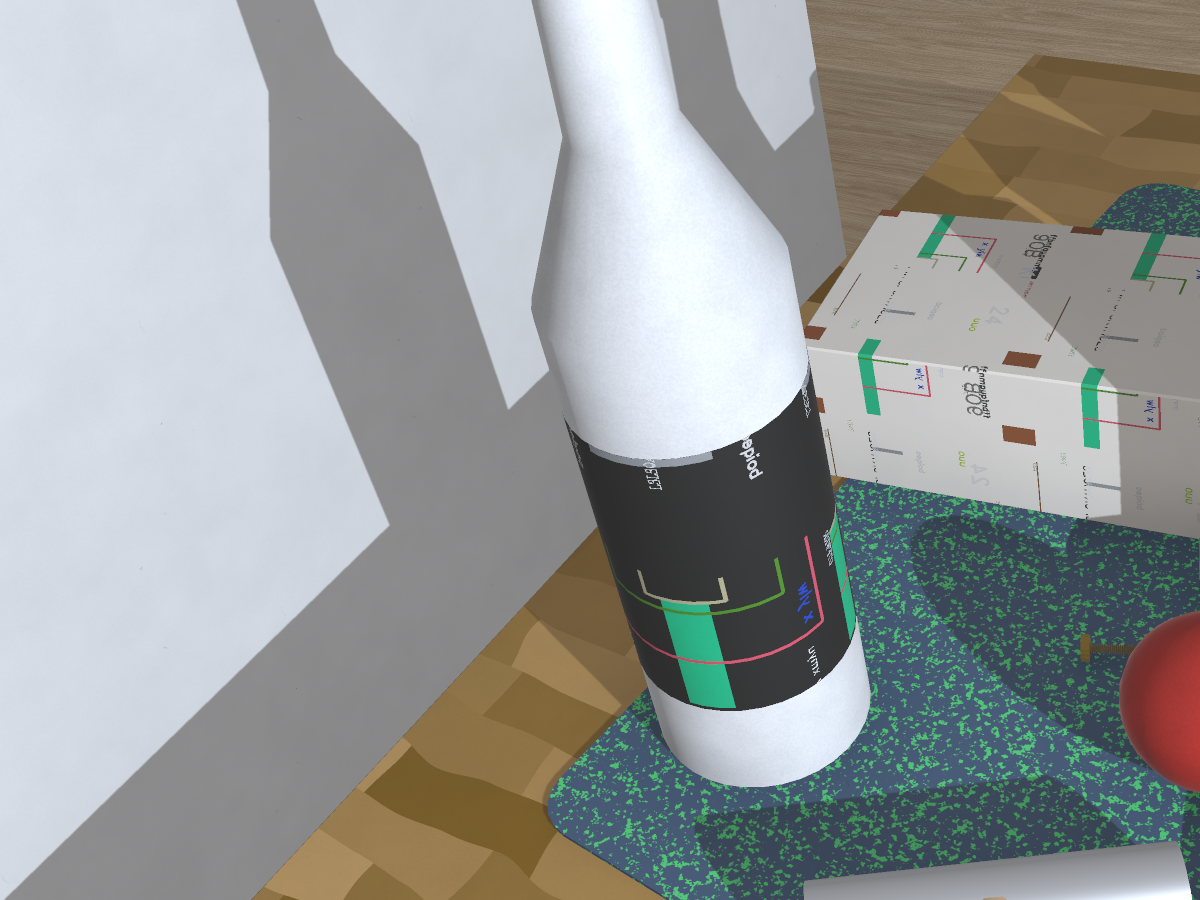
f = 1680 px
Is the distance from the camera to the surface at <833, 12> smaller than the distance from the camera to the surface at <1153, 226>?
A: No
B: Yes
A
what's the gap in depth from the bolt at <1100, 648> to the surface at <446, 627>
A: 5 cm
B: 16 cm
C: 30 cm
D: 9 cm
C
What's the z-distance of the surface at <1179, 459> from the camera?
A: 118 cm
B: 475 cm
C: 59 cm
D: 237 cm
C
I want to know how far the surface at <1027, 212> is from the camera.
A: 79 cm
B: 49 cm
A
The bolt at <1100, 648> from the surface at <818, 710>, distance?
A: 10 cm
B: 5 cm
C: 20 cm
D: 3 cm
A
In this photo, does the surface at <818, 710> lie less than 20 cm from the point the shot was taken from?
A: Yes
B: No
B
Using depth, how far is the surface at <1179, 459> from the surface at <1027, 212>?
A: 13 cm
B: 23 cm
C: 43 cm
D: 7 cm
B
